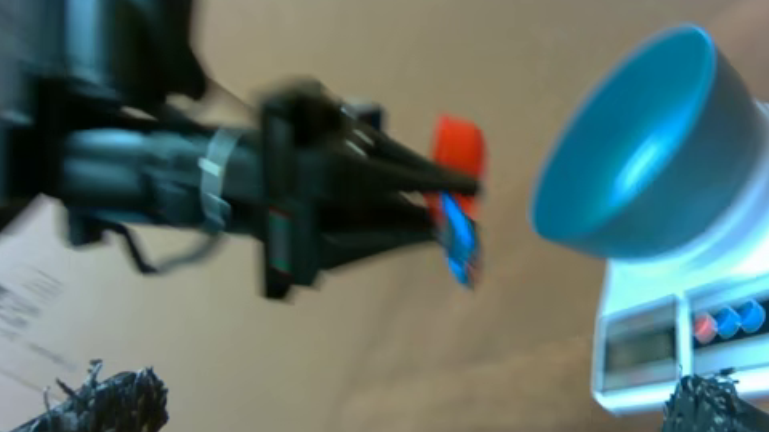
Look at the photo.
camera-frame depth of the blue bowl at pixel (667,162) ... 11 inches.
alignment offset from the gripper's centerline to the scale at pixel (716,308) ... 7 inches to the right / 4 inches down.
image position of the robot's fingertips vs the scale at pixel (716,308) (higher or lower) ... Lower.
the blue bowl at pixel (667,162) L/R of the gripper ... Right.
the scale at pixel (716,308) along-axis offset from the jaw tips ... 7 inches.
